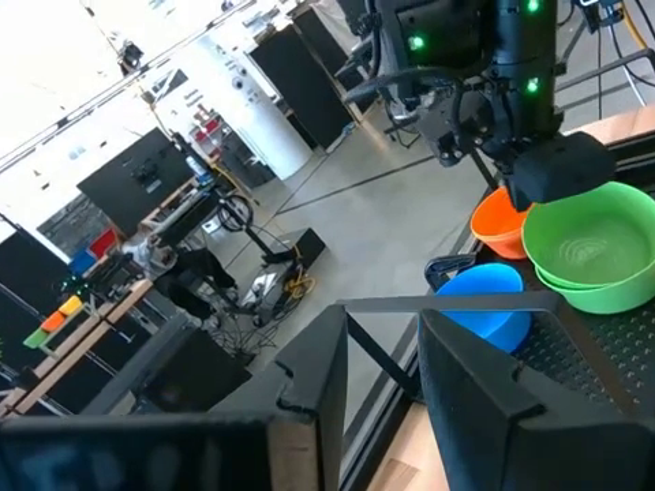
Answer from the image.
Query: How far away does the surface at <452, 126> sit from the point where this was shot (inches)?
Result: Seen from the camera, the surface at <452, 126> lies at a depth of 13.8 in.
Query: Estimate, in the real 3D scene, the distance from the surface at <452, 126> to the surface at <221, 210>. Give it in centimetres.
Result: From the surface at <452, 126> to the surface at <221, 210> it is 303.6 cm.
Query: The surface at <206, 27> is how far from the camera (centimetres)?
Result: The z-distance from the camera to the surface at <206, 27> is 454.4 cm.
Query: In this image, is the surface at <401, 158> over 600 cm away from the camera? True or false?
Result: false
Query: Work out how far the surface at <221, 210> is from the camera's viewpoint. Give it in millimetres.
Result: The camera is separated from the surface at <221, 210> by 3256 mm.
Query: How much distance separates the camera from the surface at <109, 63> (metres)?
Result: The surface at <109, 63> sits 4.135 m from the camera.
